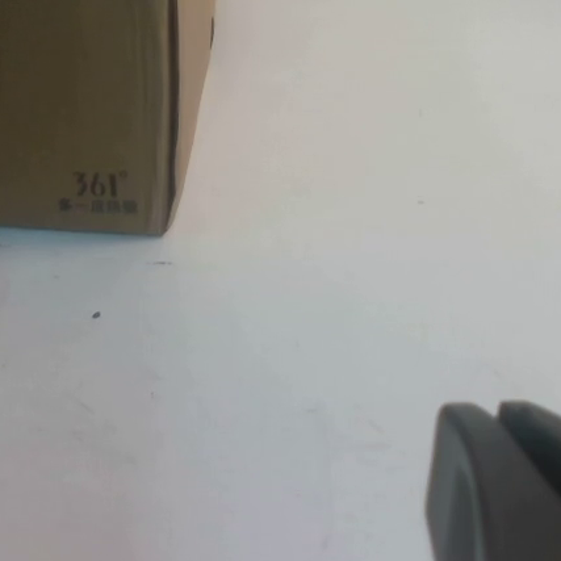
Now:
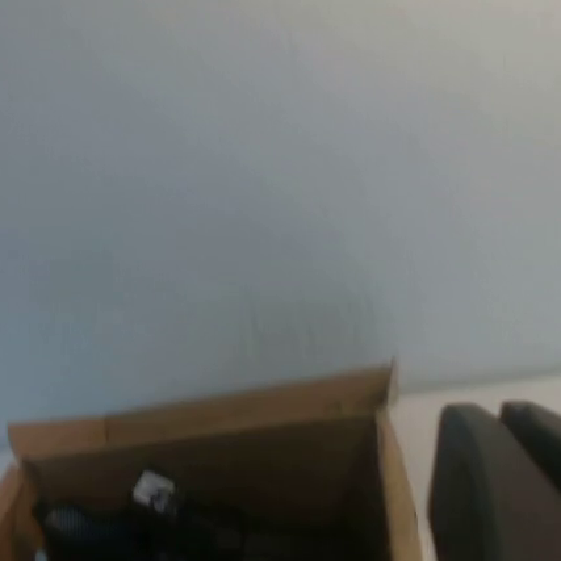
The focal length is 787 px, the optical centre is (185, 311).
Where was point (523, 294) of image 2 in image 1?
out of view
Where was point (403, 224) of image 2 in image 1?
out of view
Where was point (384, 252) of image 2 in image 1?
out of view
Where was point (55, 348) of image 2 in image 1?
out of view
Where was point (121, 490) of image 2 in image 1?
out of view
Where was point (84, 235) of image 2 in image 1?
out of view
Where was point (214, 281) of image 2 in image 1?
out of view
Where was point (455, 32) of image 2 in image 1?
out of view
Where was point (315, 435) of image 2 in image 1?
out of view
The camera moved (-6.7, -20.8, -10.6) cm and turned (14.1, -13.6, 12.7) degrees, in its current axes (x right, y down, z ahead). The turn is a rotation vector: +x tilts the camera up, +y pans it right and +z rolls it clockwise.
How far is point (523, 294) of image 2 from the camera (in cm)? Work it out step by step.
In image 1: out of view, so can't triangulate
Estimated depth ≈ 69.0 cm
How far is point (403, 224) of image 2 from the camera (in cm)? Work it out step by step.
In image 1: out of view, so can't triangulate
Estimated depth ≈ 66.9 cm
